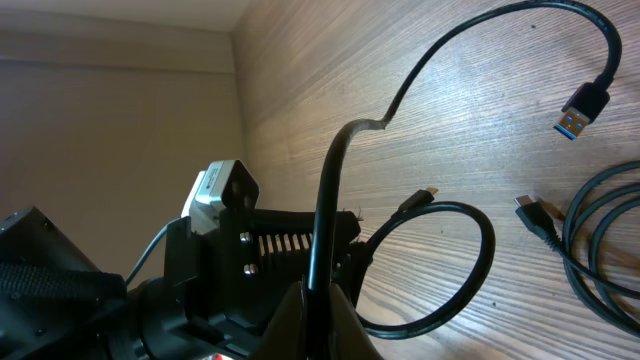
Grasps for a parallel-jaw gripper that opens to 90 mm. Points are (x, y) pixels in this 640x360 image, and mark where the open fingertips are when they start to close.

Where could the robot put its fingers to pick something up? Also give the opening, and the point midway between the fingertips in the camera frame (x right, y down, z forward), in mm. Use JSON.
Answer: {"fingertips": [[402, 69], [439, 78]], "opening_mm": 56, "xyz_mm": [119, -121, 373]}

